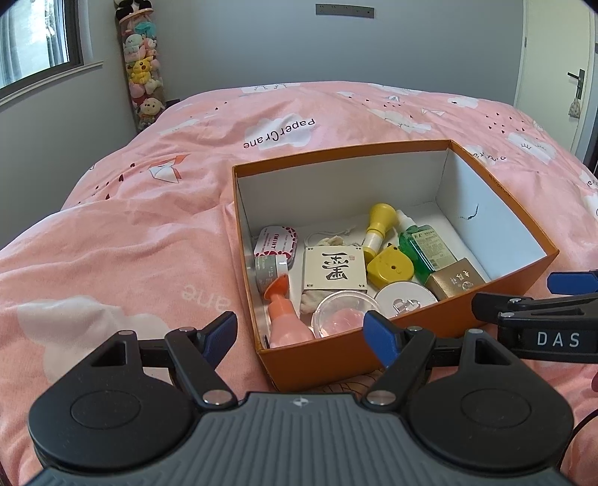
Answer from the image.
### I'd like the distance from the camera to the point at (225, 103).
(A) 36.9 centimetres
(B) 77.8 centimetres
(B)

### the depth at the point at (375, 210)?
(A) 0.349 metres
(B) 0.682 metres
(A)

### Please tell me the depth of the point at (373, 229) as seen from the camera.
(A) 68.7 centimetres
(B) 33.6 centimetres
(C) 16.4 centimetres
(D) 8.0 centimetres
(B)

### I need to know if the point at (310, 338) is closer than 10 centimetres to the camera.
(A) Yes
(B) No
(B)

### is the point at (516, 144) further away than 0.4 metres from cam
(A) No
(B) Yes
(B)

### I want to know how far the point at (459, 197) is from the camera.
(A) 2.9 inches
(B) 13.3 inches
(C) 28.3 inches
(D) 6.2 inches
(B)

